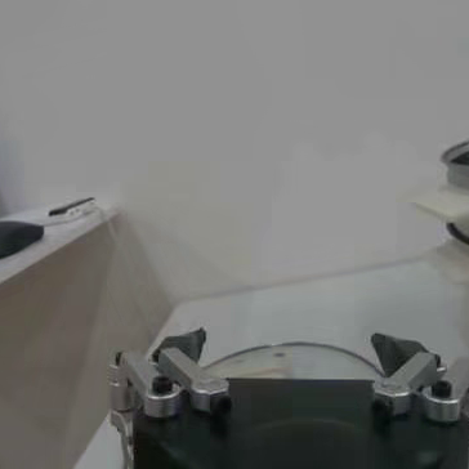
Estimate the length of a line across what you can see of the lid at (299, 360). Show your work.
Real size: about 20.3 cm
Opposite edges: (219, 359), (370, 362)
Size in the image = sqrt((370 - 219)^2 + (362 - 359)^2) = 151 px
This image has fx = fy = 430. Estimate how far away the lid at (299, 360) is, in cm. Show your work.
Distance = focal length * real size / size in the image = 430 * 20.3 / 151 = 57.8 cm
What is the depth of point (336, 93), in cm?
68.0
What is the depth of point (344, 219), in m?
0.733
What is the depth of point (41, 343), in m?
0.868
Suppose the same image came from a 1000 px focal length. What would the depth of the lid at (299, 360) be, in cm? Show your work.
Distance = focal length * real size / size in the image = 1000 * 20.3 / 151 = 134.4 cm
